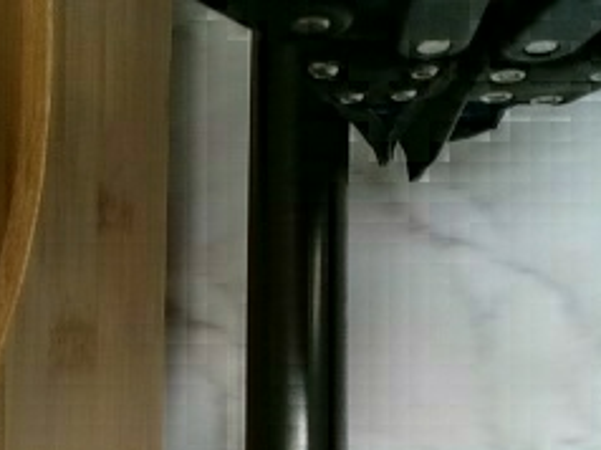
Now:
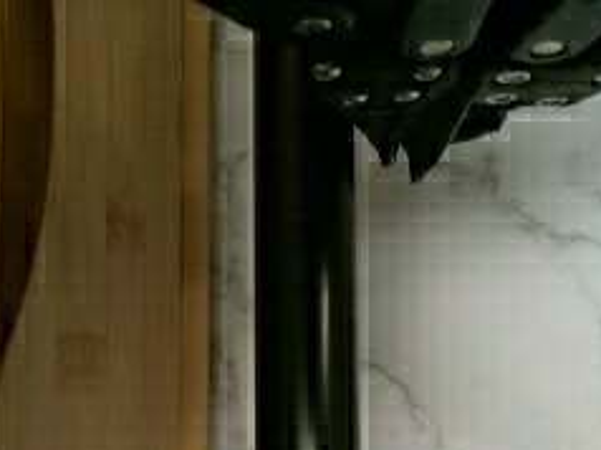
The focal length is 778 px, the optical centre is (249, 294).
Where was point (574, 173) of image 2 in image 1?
[456, 178]
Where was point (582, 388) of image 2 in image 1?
[457, 385]
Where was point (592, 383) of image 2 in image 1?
[467, 380]
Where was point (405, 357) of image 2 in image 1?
hidden
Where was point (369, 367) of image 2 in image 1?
hidden
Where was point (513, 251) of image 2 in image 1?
[398, 254]
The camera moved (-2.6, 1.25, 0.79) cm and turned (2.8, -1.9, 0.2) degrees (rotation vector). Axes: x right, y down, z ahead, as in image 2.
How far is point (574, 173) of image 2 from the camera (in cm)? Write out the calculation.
Same point in image 1: (456, 178)
Lens distortion: small
Corrected for the turn = (456, 178) rotated by (-2.8, 1.9, -0.2) degrees = (482, 215)
Parallax in x = 482 − 574 = -92 px
Pixels from centre = 482 − 249 = 233 px
Depth = (focal length × move right − pixels from centre × move ahead) / parallax = (778 × (-2.6) − 233 × 0.79) / (-92) = (-2022.8 − 184.07) / (-92) = -2206.87 / (-92) = 24.0 cm
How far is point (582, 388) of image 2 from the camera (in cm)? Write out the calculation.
Same point in image 1: (457, 385)
Lens distortion: small
Corrected for the turn = (457, 385) rotated by (-2.8, 1.9, -0.2) degrees = (487, 424)
Parallax in x = 487 − 582 = -95 px
Pixels from centre = 487 − 249 = 238 px
Depth = (focal length × move right − pixels from centre × move ahead) / parallax = (778 × (-2.6) − 238 × 0.79) / (-95) = (-2022.8 − 188.02) / (-95) = -2210.82 / (-95) = 23.3 cm
